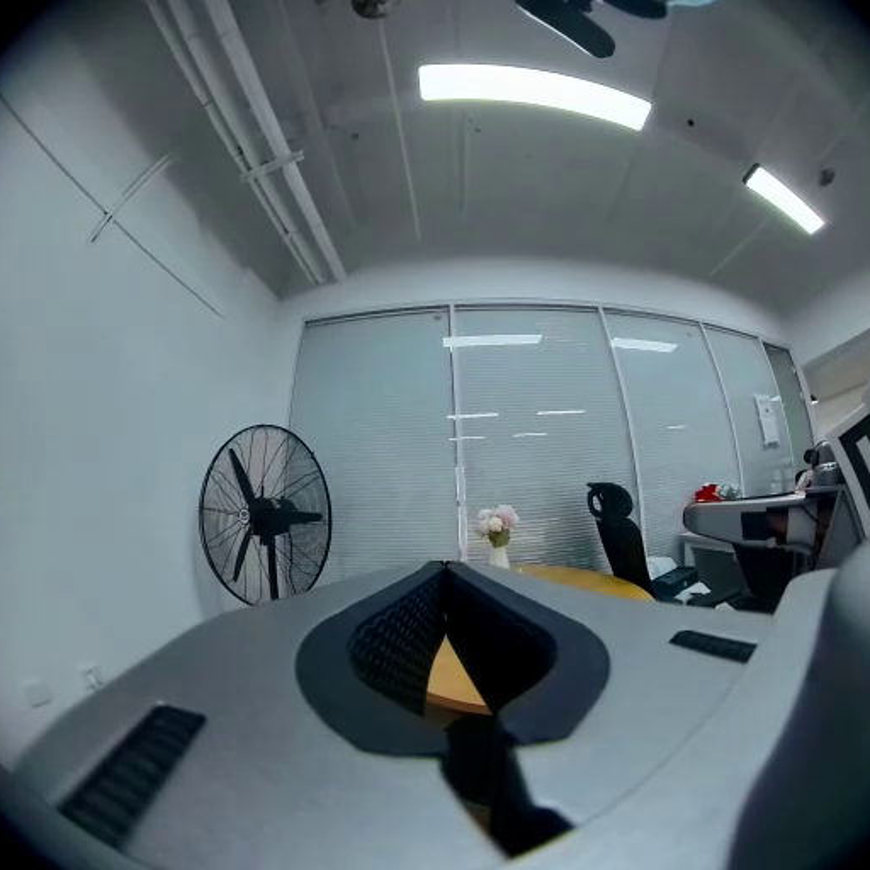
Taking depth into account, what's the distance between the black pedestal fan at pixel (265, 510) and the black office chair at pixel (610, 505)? 1514 mm
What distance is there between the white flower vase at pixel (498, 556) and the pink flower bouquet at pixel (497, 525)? 135 mm
